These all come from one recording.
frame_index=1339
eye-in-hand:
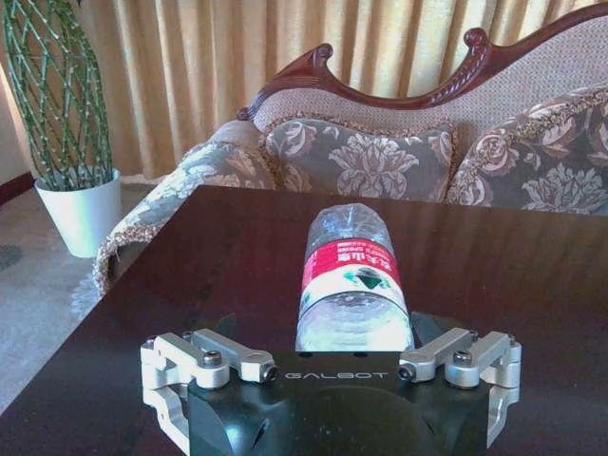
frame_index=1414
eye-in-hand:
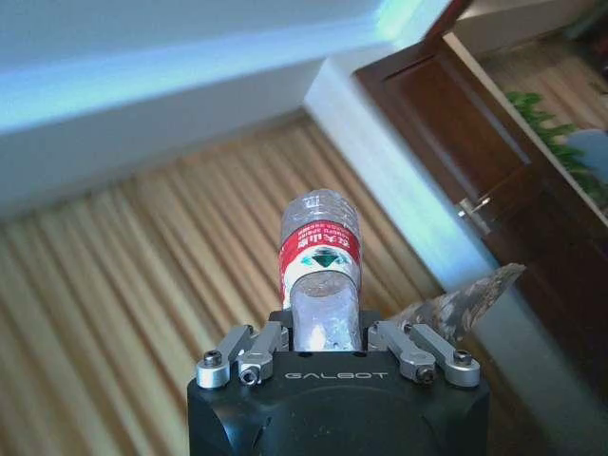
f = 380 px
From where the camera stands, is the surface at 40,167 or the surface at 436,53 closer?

surface at 40,167

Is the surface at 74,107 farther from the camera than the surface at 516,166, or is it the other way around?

surface at 516,166

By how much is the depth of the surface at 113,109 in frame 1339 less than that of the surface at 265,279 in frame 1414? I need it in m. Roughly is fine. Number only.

0.4

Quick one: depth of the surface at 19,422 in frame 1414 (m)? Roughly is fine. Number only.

1.7

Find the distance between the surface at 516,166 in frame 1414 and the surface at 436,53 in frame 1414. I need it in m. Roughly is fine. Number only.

0.9

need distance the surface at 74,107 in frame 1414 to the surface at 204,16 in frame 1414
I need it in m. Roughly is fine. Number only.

0.8

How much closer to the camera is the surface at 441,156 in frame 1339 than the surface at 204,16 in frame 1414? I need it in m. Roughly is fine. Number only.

0.5

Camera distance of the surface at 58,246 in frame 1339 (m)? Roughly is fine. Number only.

1.8

